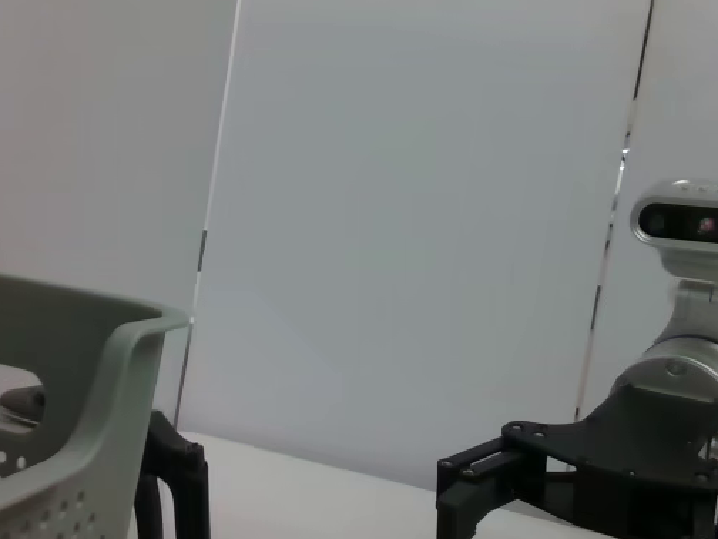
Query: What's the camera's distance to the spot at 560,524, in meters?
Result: 0.788 m
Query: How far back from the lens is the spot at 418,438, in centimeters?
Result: 84.2 cm
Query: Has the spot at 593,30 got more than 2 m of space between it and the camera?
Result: nope
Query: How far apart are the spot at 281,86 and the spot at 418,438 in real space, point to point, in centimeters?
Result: 37.6 cm
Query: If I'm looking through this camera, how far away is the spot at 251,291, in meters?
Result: 0.883 m
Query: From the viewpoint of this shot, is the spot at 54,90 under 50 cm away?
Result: nope
